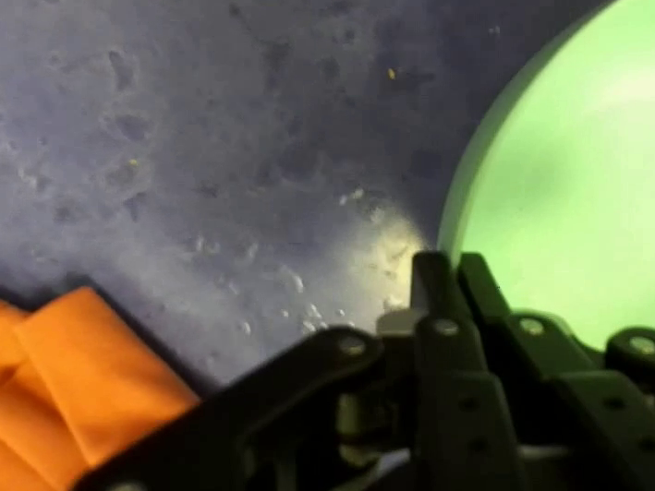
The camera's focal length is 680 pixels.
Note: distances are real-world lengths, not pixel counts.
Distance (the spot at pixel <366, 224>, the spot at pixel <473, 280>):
5 inches.
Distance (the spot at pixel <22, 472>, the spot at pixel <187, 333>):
3 inches.
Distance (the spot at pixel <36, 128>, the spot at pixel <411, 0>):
6 inches.
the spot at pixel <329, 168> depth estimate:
11 inches.
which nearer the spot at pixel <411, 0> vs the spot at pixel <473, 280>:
The spot at pixel <473, 280>.
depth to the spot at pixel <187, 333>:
12 inches.
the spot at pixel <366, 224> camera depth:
11 inches.
